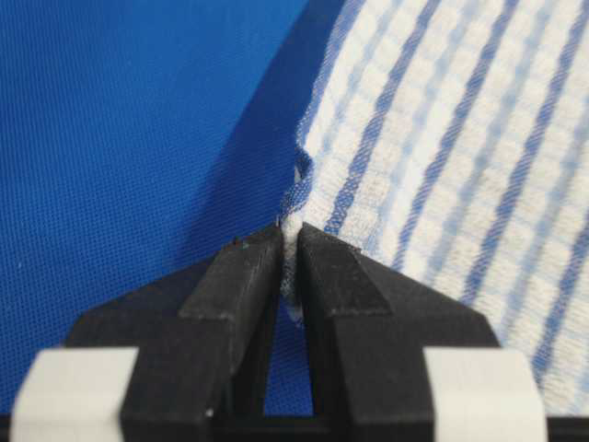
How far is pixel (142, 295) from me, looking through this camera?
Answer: 10.3 centimeters.
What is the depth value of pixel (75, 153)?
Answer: 20.1 centimeters.
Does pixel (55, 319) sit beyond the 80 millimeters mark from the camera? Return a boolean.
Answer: True
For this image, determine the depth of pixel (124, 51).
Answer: 21.5 centimeters, roughly.
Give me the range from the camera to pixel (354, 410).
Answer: Pixel (354, 410) sits about 7.5 centimeters away.
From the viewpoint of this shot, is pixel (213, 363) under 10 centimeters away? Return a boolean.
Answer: True
